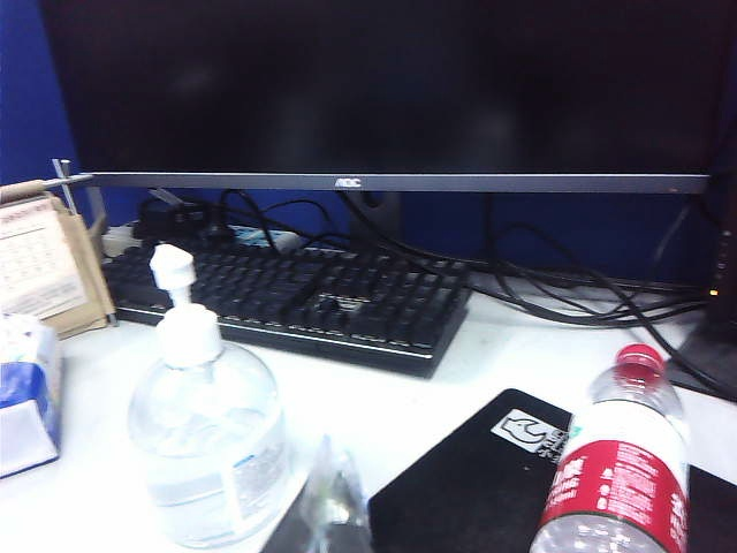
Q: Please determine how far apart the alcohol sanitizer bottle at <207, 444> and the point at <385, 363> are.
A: Roughly 7.8 inches
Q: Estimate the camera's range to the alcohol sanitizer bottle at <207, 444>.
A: Roughly 10.7 inches
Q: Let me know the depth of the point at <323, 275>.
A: Roughly 20.9 inches
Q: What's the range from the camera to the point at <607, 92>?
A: Roughly 16.5 inches
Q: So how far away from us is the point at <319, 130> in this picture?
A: Roughly 19.4 inches
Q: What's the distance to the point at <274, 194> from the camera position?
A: Roughly 27.7 inches
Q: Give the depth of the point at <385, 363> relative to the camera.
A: Roughly 17.5 inches
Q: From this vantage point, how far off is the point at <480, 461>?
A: Roughly 13.6 inches
